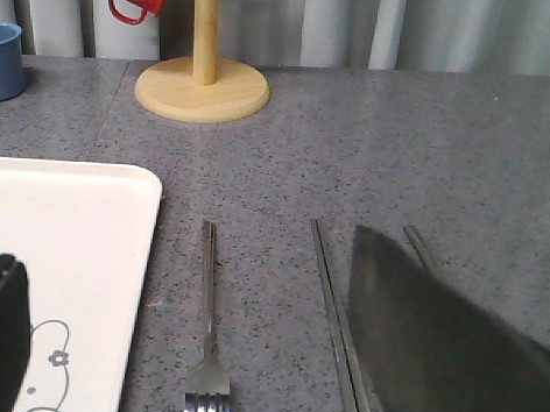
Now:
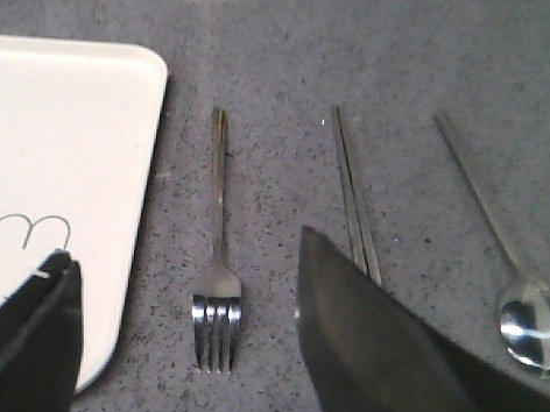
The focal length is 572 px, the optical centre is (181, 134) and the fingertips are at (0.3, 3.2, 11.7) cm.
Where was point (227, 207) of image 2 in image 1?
[217, 311]
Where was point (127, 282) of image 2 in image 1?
[123, 379]
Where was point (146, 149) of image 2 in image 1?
[141, 258]
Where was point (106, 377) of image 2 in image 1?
out of view
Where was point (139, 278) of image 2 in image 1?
[134, 379]
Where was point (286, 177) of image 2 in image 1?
[271, 284]
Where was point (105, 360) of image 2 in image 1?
out of view
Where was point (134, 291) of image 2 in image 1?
[129, 391]
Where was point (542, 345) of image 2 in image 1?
out of view
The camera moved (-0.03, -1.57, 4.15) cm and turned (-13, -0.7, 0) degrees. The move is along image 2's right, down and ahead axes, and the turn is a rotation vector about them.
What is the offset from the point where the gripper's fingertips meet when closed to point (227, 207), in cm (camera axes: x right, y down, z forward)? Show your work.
Match in image 1: (217, 311)
Lens distortion: small
With the camera's turn undone = (217, 311) rotated by (13, 0.7, 0) degrees = (222, 176)
Disparity in y = 176 − 207 = -31 px
Pixels from centre = 176 − 134 = 42 px
Depth = (focal length × move down − pixels from centre × move ahead) ÷ disparity = (572 × (-1.57) − 42 × 4.15) ÷ (-31) = (-898.04 − 174.3) ÷ (-31) = -1072.34 ÷ (-31) = 34.6 cm
Right of the camera = (x − centre x) × depth ÷ focal length = (227 − 181) × 34.6 ÷ 572 = 2.8 cm
Down from the camera = (y − centre y) × depth ÷ focal length = (207 − 134) × 34.6 ÷ 572 = 4.4 cm
From the fingertips = (right, down, depth) − fingertips = (2.8, 4.4, 34.6) − (0.3, 3.2, 11.7) = (2.5, 1.2, 22.9) cm
Would the fingertips close on that exact spot? no
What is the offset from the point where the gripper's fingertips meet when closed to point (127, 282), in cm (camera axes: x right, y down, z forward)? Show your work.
Match in image 1: (123, 379)
Lens distortion: small
With the camera's turn undone = (123, 379) rotated by (13, 0.7, 0) degrees = (134, 237)
Disparity in y = 237 − 282 = -45 px
Pixels from centre = 237 − 134 = 103 px
Depth = (focal length × move down − pixels from centre × move ahead) ÷ disparity = (572 × (-1.57) − 103 × 4.15) ÷ (-45) = (-898.04 − 427.45) ÷ (-45) = -1325.49 ÷ (-45) = 29.5 cm
Right of the camera = (x − centre x) × depth ÷ focal length = (127 − 181) × 29.5 ÷ 572 = -2.8 cm
Down from the camera = (y − centre y) × depth ÷ focal length = (282 − 134) × 29.5 ÷ 572 = 7.6 cm
From the fingertips = (right, down, depth) − fingertips = (-2.8, 7.6, 29.5) − (0.3, 3.2, 11.7) = (-3.1, 4.4, 17.8) cm
Would the fingertips close on that exact spot? no
